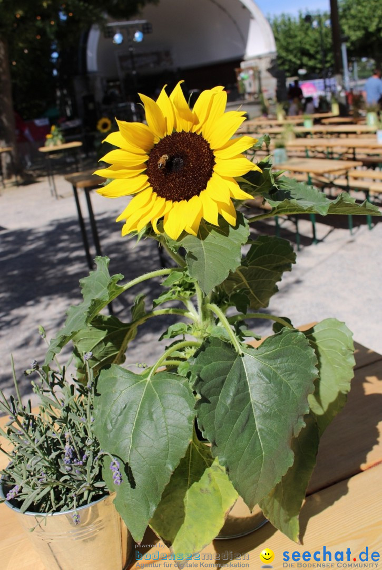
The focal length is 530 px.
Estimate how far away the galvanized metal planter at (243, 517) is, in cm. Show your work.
Edges: (239, 497), (217, 540)
Actual span ≈ 9.7 cm
Span in the image = √((239 - 217)² + (540 - 497)²) = 48 px
Distance from the camera = focal length × actual span / span in the image = 530 × 9.7 / 48 = 107.1 cm
